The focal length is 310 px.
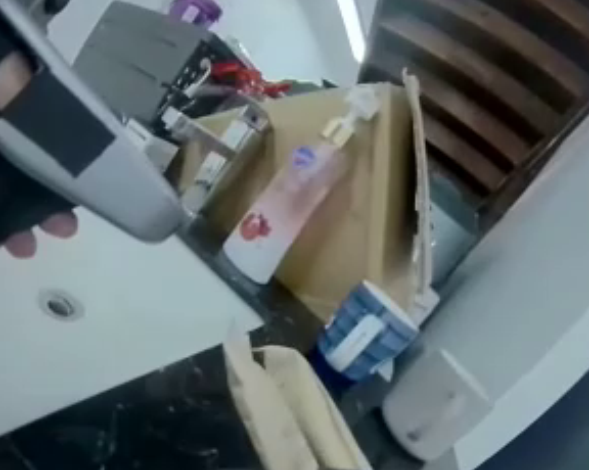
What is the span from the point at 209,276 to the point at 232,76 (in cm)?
58.5

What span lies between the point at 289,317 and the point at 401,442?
0.603 ft

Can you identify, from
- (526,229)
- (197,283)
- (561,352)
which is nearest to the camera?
(197,283)

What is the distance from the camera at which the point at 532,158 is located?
1.599m

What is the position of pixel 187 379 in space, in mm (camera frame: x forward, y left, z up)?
(170, 67, -87)

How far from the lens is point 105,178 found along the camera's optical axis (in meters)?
0.096

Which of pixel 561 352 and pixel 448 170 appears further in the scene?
pixel 448 170

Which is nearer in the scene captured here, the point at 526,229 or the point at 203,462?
the point at 203,462

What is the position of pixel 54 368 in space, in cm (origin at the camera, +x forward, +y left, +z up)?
(12.0, 12.0, -6.0)

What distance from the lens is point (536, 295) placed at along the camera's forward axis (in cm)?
70.2

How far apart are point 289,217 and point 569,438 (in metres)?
0.827

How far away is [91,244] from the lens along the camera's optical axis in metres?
0.235

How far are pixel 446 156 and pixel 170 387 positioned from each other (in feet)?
7.270

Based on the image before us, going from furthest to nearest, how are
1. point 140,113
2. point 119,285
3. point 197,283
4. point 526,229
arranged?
point 526,229 > point 140,113 > point 197,283 > point 119,285

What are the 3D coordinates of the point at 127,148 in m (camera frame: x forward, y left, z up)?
(0.097, 0.054, 0.031)

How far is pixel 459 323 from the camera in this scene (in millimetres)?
1120

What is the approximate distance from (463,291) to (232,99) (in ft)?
4.533

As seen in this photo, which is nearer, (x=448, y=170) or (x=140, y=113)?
(x=140, y=113)

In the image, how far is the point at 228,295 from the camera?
31.8 cm

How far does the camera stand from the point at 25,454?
76 millimetres

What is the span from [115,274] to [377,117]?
32.6cm

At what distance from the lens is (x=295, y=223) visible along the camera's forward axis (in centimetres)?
36.9

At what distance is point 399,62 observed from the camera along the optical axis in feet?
6.229
